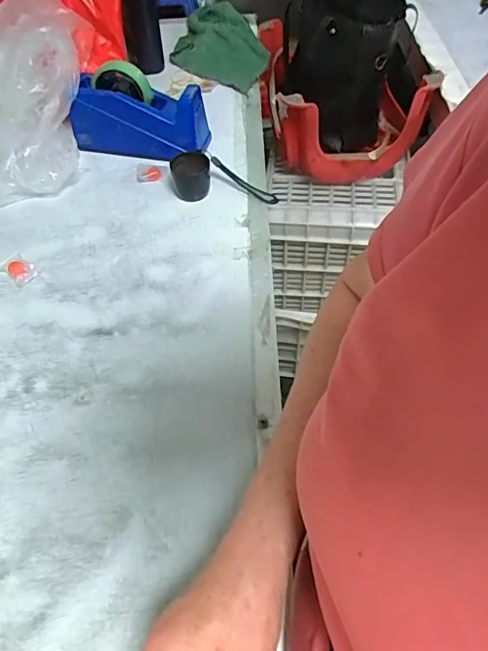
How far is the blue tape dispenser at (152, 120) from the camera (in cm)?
72.3
